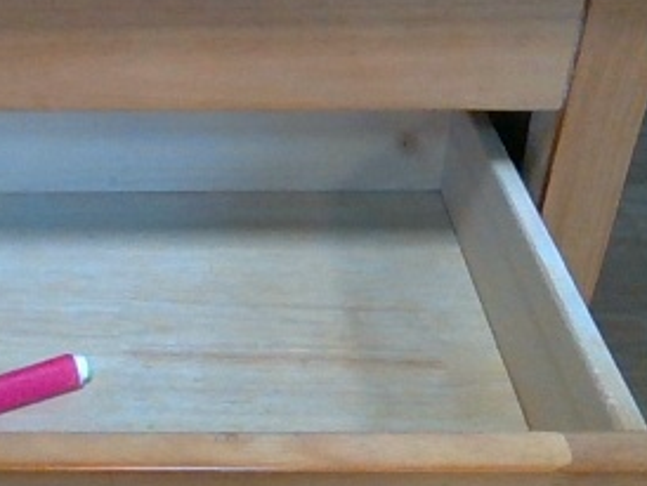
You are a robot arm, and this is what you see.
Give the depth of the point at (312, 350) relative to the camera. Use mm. 452
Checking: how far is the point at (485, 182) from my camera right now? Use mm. 477
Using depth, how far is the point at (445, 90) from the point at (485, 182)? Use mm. 73
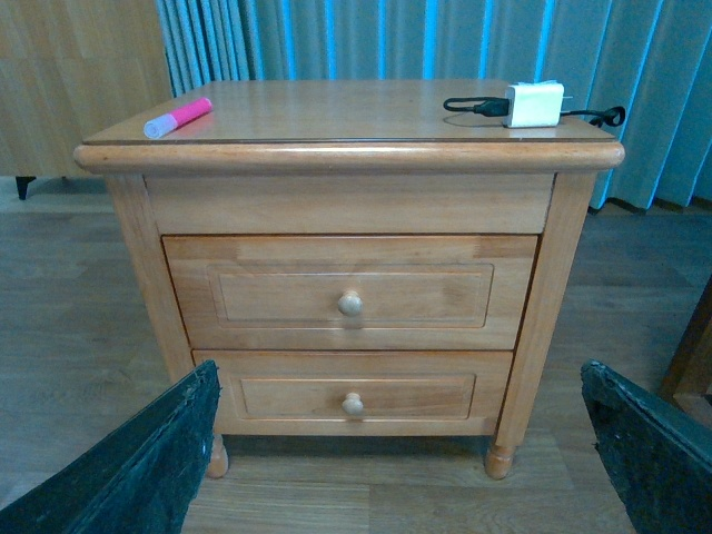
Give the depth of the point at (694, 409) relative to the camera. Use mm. 703
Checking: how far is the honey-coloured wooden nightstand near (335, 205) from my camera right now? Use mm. 412
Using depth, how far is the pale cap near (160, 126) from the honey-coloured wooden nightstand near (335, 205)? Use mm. 173
